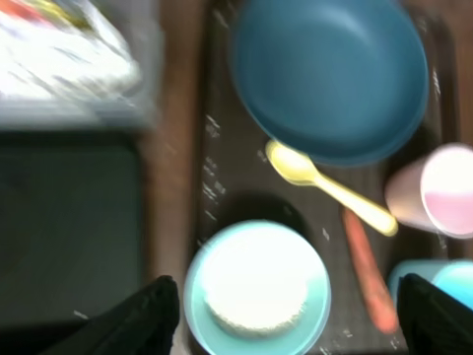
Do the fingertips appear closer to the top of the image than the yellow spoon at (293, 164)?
No.
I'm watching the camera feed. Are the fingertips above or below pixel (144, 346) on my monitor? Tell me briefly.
In the photo, the fingertips are above pixel (144, 346).
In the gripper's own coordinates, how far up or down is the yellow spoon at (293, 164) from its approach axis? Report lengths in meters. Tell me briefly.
The gripper should go 0.059 meters down.
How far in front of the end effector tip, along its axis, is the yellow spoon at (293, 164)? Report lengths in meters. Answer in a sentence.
The forward offset of the yellow spoon from the gripper's fingertips along the approach axis is 0.229 meters.
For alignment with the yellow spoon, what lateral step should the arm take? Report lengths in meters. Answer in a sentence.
The side offset from the fingertips to the yellow spoon works out to 0.008 meters to the right.
